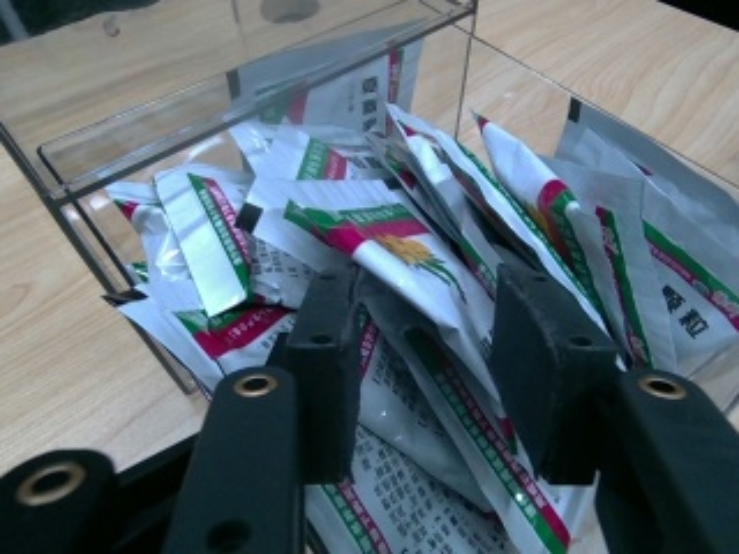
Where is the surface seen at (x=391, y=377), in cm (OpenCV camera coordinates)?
(0.5, 2.2, 11.1)

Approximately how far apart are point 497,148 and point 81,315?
0.644 ft

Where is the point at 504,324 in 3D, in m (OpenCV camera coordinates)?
(0.025, 0.009, 0.092)

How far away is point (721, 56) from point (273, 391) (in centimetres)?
44.9

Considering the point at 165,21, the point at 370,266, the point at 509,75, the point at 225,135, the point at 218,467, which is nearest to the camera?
the point at 218,467

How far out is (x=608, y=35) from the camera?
15.27 inches

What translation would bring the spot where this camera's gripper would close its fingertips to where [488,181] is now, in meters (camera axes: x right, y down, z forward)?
(0.018, -0.032, 0.012)

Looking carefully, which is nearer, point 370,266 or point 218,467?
point 218,467

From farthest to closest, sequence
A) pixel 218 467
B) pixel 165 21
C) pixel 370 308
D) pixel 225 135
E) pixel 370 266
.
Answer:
1. pixel 165 21
2. pixel 225 135
3. pixel 370 308
4. pixel 370 266
5. pixel 218 467

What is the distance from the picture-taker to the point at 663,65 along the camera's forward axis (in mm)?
361

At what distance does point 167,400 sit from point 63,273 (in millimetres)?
94

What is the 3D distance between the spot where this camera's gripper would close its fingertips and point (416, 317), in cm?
0.3

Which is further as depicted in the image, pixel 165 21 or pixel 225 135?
pixel 165 21

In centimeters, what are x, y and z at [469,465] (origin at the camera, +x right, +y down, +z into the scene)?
(2.1, 3.8, 10.1)

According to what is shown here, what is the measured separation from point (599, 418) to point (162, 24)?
30.7 centimetres

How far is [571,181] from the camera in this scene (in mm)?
142

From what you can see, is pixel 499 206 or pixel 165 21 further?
pixel 165 21

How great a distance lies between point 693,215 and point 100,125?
0.559 ft

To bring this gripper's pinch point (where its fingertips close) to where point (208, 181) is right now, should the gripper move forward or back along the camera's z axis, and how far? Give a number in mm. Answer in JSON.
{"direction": "forward", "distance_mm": 42}

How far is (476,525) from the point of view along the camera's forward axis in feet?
0.364

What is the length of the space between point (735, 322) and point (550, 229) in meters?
0.053

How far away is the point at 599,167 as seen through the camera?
0.141 metres

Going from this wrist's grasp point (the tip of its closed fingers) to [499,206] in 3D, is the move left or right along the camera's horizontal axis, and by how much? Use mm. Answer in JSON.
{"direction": "right", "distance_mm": 19}

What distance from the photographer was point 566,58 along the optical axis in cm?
36.9

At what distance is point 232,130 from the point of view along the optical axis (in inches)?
6.19

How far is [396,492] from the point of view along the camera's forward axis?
102 mm

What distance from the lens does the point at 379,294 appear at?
0.111 metres
